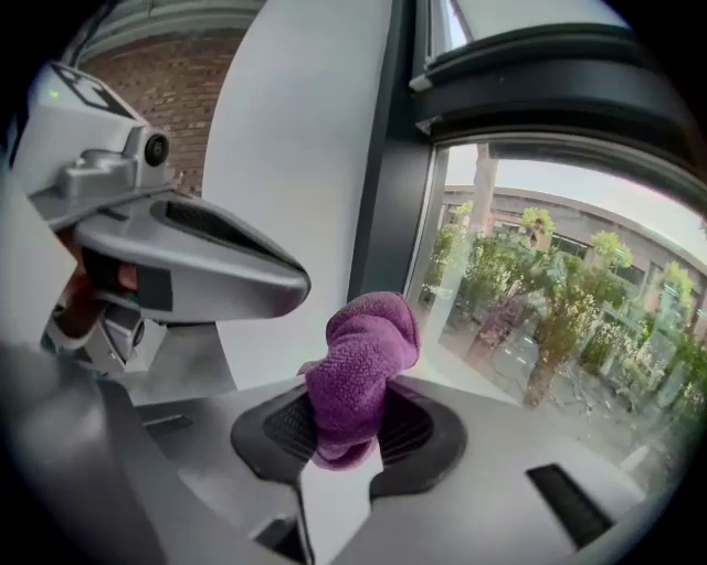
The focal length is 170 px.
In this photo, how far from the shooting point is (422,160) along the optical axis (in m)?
0.253

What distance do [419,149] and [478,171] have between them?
0.365ft

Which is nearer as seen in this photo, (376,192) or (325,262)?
(376,192)

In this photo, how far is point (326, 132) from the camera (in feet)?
0.668

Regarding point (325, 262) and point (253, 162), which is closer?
point (253, 162)

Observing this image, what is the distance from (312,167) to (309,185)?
0.097 feet

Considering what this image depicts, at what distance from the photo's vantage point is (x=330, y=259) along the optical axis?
11.75 inches

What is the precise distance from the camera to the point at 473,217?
0.239 metres

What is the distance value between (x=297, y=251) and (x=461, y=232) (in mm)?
288

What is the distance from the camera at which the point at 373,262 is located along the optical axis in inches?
11.42

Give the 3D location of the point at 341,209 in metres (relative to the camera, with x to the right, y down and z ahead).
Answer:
(-0.020, -0.133, 0.270)

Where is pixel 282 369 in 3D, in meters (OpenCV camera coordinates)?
(-0.161, 0.185, 0.338)

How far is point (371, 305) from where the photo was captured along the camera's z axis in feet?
0.362

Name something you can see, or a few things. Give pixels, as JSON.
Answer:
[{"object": "cloth", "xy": [359, 371]}]

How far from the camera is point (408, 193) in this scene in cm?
26.8

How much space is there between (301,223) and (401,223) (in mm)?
175

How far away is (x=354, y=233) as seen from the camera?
298mm

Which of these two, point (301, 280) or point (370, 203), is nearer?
point (301, 280)
